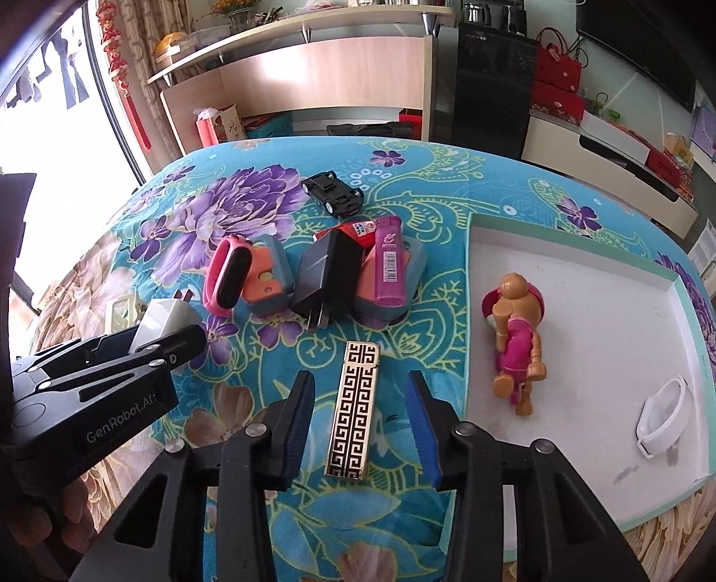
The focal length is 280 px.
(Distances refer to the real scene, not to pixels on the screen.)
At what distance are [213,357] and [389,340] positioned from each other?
123 mm

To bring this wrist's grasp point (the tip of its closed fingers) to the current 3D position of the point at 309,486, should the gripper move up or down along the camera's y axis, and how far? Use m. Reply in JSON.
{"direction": "down", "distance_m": 0.060}

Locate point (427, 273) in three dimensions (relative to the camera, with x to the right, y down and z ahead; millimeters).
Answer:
(55, -26, 207)

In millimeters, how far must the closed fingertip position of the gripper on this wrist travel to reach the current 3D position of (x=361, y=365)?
23

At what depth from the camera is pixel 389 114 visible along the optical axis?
48.83 inches

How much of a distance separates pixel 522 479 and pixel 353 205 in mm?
225

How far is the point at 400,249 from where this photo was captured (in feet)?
0.607

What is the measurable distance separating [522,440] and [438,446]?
9.9 centimetres

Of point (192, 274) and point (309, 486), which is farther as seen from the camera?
point (192, 274)

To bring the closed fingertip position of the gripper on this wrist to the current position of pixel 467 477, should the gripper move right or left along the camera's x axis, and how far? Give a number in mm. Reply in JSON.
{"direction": "right", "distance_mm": 28}

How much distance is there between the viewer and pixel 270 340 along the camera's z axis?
0.181 m

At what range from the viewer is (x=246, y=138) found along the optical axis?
122.3 cm

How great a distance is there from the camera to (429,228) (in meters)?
0.234

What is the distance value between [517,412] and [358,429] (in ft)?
0.299

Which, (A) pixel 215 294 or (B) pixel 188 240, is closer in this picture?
(A) pixel 215 294

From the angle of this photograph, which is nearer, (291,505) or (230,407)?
(291,505)

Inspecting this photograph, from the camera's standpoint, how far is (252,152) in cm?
36.8

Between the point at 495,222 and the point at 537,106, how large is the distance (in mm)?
1307

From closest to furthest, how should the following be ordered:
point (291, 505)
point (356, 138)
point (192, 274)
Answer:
point (291, 505)
point (192, 274)
point (356, 138)

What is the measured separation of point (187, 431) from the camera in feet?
0.465

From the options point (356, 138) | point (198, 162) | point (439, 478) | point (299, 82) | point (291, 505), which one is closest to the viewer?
point (439, 478)

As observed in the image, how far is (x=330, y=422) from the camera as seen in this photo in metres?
0.147

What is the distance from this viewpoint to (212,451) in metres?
0.068

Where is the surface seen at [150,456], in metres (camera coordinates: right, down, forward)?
(-0.143, 0.103, 0.129)

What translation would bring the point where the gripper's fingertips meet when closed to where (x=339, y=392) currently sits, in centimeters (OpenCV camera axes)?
(-1.0, 0.9, 1.4)

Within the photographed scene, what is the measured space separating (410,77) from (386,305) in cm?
132.8

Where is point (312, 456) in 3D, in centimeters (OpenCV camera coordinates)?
(-2.4, 8.2, 13.5)
